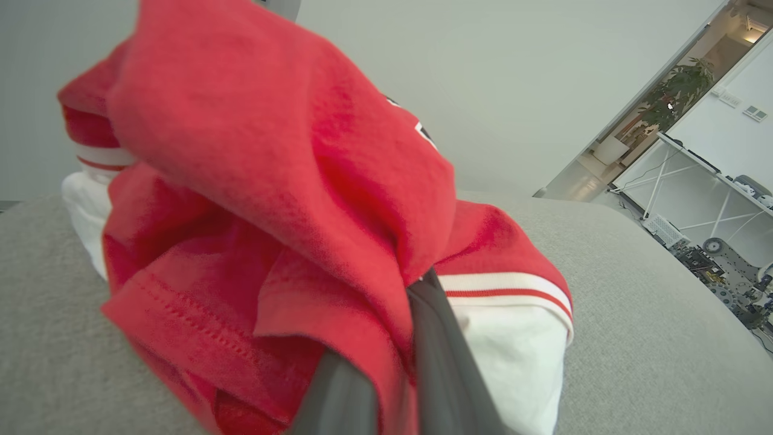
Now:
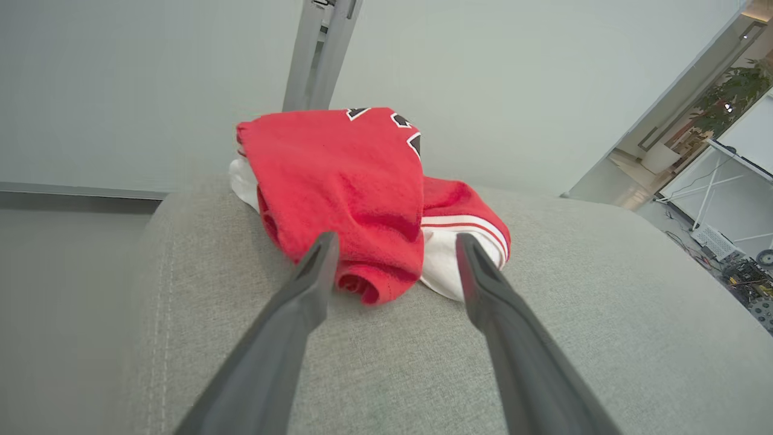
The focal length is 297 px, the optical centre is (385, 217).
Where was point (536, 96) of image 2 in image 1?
[524, 84]
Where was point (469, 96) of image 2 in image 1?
[453, 81]
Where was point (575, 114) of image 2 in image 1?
[560, 105]
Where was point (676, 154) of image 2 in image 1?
[625, 147]
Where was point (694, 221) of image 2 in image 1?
[644, 210]
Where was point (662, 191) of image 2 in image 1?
[614, 182]
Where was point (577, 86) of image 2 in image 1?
[566, 74]
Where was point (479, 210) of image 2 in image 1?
[531, 261]
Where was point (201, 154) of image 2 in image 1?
hidden
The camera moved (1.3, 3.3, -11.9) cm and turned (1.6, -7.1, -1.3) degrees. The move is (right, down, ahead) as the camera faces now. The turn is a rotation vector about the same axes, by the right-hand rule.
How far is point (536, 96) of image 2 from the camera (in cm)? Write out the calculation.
Match in image 1: (524, 84)
Lens distortion: small
Without the rotation = (524, 84) rotated by (-1.6, 7.1, 1.3) degrees = (573, 89)
Disparity in x = 573 - 536 = 37 px
Pixels from centre = 573 - 385 = 188 px
Depth = (focal length × move right - pixels from centre × move ahead) / disparity = (297 × 1.3 - 188 × (-11.9)) / 37 = (386.1 - (-2237.2)) / 37 = 2623.3 / 37 = 70.9 cm
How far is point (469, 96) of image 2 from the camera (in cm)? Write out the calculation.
Match in image 1: (453, 81)
Lens distortion: small
Without the rotation = (453, 81) rotated by (-1.6, 7.1, 1.3) degrees = (495, 88)
Disparity in x = 495 - 469 = 26 px
Pixels from centre = 495 - 385 = 110 px
Depth = (focal length × move right - pixels from centre × move ahead) / disparity = (297 × 1.3 - 110 × (-11.9)) / 26 = (386.1 - (-1309)) / 26 = 1695.1 / 26 = 65.2 cm
